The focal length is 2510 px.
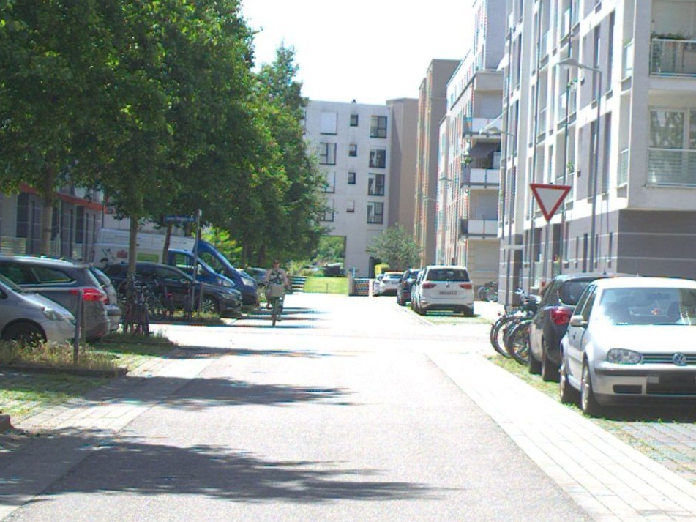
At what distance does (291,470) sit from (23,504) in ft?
10.7

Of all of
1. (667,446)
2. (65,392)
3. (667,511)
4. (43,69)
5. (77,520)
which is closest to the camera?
(77,520)

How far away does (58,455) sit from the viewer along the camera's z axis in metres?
19.5

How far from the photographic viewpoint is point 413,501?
52.6 ft

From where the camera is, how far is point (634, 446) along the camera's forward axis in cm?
2128

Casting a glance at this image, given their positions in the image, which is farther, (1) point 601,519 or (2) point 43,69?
(2) point 43,69

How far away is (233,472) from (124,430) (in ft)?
13.2

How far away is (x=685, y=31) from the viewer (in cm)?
6414

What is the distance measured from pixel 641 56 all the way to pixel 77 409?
43.4 metres

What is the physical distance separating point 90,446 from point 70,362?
1320 centimetres

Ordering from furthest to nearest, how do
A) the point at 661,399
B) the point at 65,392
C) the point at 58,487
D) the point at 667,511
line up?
the point at 65,392
the point at 661,399
the point at 58,487
the point at 667,511

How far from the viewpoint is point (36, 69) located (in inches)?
1356

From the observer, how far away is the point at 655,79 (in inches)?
2520

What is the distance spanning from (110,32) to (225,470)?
1666 cm

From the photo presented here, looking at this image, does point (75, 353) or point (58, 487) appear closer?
point (58, 487)

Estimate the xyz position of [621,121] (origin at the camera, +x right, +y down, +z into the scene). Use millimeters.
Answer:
(7756, -3937, 71084)

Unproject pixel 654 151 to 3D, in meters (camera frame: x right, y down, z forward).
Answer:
(7.83, -2.77, 63.98)

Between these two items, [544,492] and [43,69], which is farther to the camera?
[43,69]

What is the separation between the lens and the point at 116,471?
59.3 ft

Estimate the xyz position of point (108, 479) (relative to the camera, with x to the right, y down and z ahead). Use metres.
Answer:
(-1.66, 1.51, 17.45)

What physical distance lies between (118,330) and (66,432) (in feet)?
55.6

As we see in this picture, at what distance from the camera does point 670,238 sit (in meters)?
65.2

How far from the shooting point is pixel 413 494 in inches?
654
